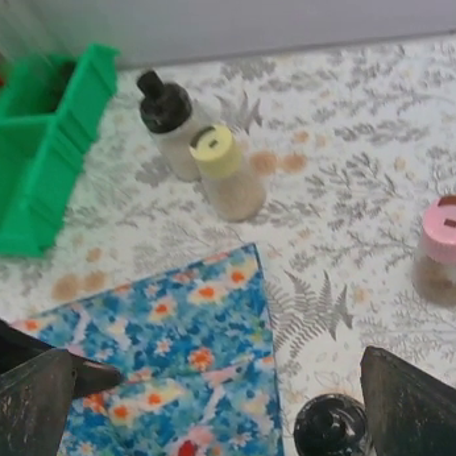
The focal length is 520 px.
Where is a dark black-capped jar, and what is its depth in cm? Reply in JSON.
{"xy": [332, 439], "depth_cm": 35.8}
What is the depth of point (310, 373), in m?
0.504
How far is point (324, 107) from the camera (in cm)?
63.7
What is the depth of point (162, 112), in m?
0.564
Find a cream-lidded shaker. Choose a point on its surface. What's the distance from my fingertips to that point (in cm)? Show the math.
Where the fingertips would meet: pixel (215, 361), depth ≈ 14.9 cm
Cream-lidded shaker: pixel (236, 193), depth ≈ 56.6 cm
Forward = object depth − fingertip depth = 56.6 − 14.9 = 41.7 cm
Right of the fingertips ≈ 1.9 cm
Down from the fingertips ≈ -13.0 cm
Distance = √(forward² + right² + down²) = √(41.7² + 1.9² + (-13.0)²) = 43.7 cm
